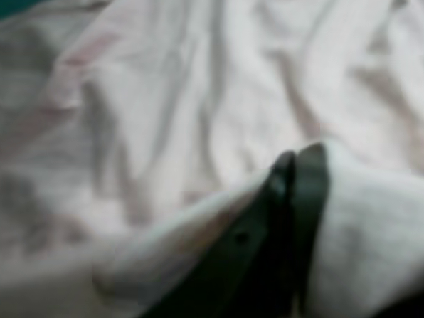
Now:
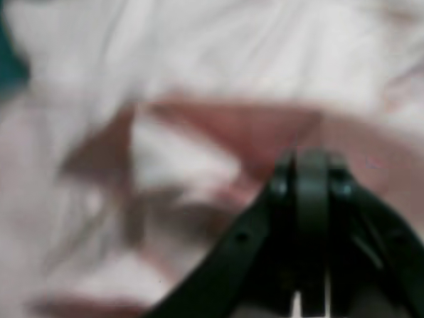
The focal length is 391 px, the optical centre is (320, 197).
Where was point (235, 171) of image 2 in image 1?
[286, 31]
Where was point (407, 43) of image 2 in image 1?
out of view
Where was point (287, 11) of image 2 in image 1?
out of view
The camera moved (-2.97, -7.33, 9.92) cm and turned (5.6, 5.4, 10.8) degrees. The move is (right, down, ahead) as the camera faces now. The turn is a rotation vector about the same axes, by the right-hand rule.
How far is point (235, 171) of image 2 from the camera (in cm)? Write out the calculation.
In image 1: (286, 31)
Lens distortion: small
Without the rotation = (286, 31) rotated by (-5.6, -5.4, -10.8) degrees = (224, 84)
Parallax in y = 84 - 171 = -87 px
Pixels from centre = 84 - 197 = -113 px
Depth = (focal length * move down - pixels from centre * move ahead) / parallax = (391 * (-7.33) - (-113) * 9.92) / (-87) = (-2866.03 - (-1120.96)) / (-87) = -1745.07 / (-87) = 20.1 cm
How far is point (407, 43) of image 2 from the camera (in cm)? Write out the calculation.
In image 1: out of view, so can't triangulate
Depth: about 21.6 cm
